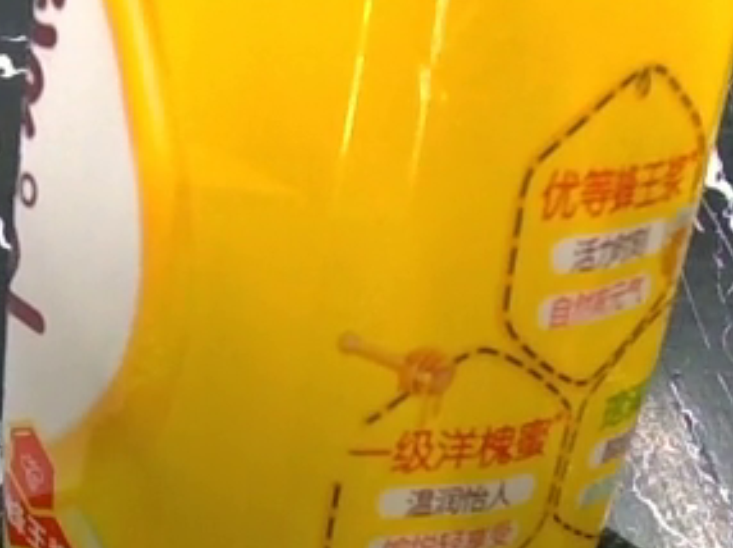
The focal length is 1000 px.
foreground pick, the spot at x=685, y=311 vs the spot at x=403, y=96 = spot at x=403, y=96
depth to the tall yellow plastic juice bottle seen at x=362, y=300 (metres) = 0.071
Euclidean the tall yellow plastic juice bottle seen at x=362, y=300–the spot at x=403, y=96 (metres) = 0.014
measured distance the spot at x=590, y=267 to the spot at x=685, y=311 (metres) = 0.288
